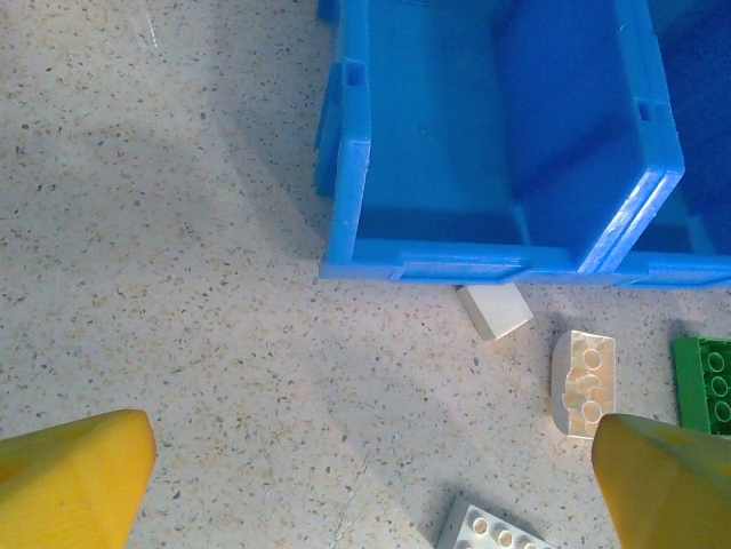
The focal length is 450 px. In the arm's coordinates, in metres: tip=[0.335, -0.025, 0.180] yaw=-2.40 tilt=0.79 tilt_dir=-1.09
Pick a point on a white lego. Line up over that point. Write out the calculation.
White lego: pixel (585, 357)
Going straight down, the gripper lands at: (299, 415)
Error right in the picture ≈ 0.173 m
Error up in the picture ≈ 0.034 m
Picture right, in the arm's axes = (cos(yaw), sin(yaw)) = (cos(-2.40), sin(-2.40)) = (-0.737, -0.675)
Picture up, in the arm's axes = (-sin(yaw), cos(yaw)) = (0.675, -0.737)
Move = error right * picture right + error up * picture up = 0.173 * (-0.737, -0.675) + 0.034 * (0.675, -0.737) = (-0.105, -0.142) m
New position = tip + move = (0.335, -0.025) + (-0.105, -0.142) = (0.230, -0.167) m
Length of the move = sqrt((-0.105)^2 + (-0.142)^2) = 0.177 m
Lined up before moving (within 0.02 m)? 0.177 >= 0.02, so no
